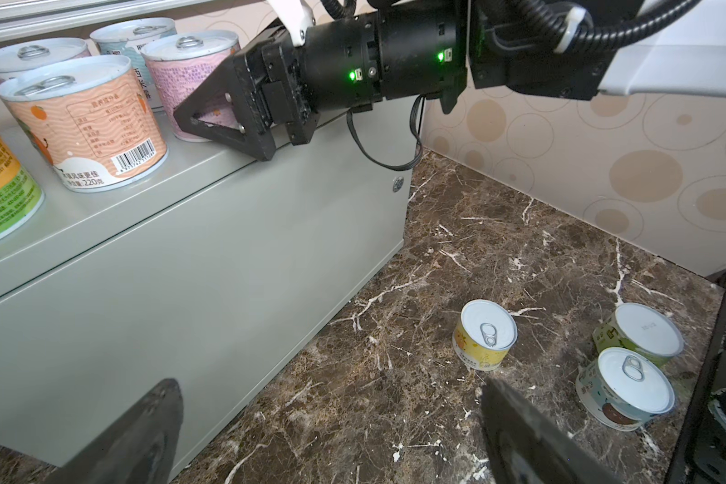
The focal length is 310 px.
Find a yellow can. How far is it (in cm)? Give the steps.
Pixel: (486, 332)
Opposite edges: (463, 362), (501, 306)
Size in pixels = sqrt((501 - 463)**2 + (362 - 306)**2) = 68 px
Physical size ~ 9.6 cm
Distance = focal length * physical size / size in pixels = 310 * 9.6 / 68 = 43.8 cm
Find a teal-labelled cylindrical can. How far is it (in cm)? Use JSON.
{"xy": [120, 38], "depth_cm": 26.9}
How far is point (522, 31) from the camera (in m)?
0.164
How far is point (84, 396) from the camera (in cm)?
24.4
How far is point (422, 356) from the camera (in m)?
0.474
